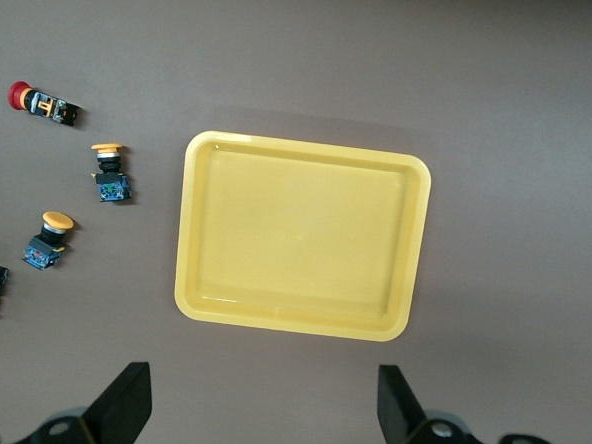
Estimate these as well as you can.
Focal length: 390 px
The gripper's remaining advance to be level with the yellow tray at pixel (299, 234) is 40.1 centimetres.
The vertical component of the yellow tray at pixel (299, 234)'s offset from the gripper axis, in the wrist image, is 1.2 centimetres up.
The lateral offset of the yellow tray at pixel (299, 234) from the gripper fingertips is 2.2 centimetres right.
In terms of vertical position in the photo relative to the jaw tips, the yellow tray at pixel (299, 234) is further up.
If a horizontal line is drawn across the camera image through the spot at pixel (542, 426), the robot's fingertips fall above it.
